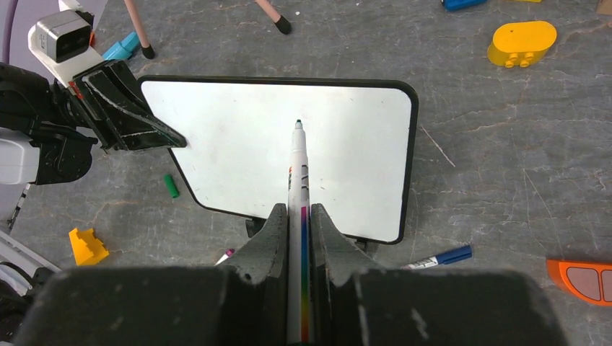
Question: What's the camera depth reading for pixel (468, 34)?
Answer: Around 413 millimetres.

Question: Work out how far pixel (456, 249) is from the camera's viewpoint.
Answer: It's 366 millimetres away.

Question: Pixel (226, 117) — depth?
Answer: Maybe 325 millimetres.

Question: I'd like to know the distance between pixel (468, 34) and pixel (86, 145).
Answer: About 539 millimetres apart.

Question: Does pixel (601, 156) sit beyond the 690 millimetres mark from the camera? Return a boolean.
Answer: False

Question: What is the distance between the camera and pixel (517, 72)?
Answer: Close to 386 millimetres.

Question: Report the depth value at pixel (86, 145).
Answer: Looks like 424 millimetres.

